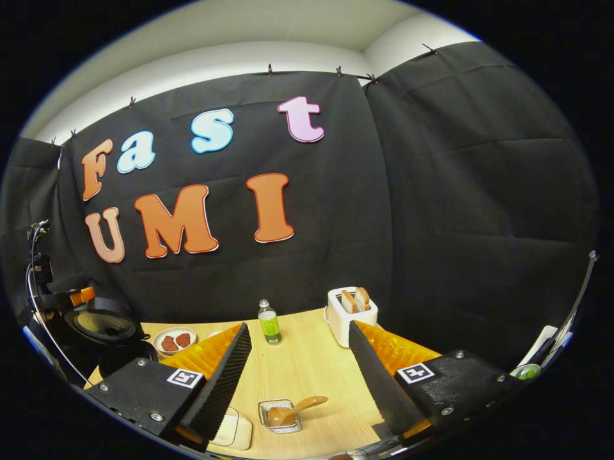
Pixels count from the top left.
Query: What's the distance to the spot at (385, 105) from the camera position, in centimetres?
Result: Roughly 82.4 centimetres.
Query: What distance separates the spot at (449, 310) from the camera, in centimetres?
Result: Roughly 62.9 centimetres.
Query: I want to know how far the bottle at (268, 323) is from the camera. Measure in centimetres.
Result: Roughly 60.2 centimetres.
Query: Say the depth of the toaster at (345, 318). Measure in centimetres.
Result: Roughly 51.9 centimetres.
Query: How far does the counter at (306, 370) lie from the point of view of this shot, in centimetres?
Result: Roughly 46.4 centimetres.
